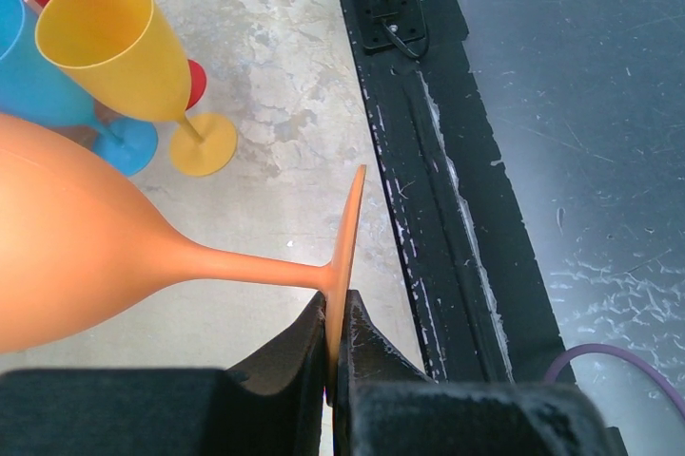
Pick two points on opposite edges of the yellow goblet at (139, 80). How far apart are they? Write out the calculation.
True size ≈ 7.2 cm
Endpoints: (115, 110), (176, 36)
Size in pixels = √((176 − 115)² + (110 − 36)²) = 96 px
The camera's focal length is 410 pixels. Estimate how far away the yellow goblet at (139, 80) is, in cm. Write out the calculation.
Depth = focal length × true size / size in pixels = 410 × 7.2 / 96 = 30.8 cm
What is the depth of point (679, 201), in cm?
35.2
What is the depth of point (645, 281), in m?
0.336
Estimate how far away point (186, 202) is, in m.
0.411
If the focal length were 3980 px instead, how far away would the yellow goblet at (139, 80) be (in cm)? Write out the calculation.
Depth = focal length × true size / size in pixels = 3980 × 7.2 / 96 = 298.5 cm
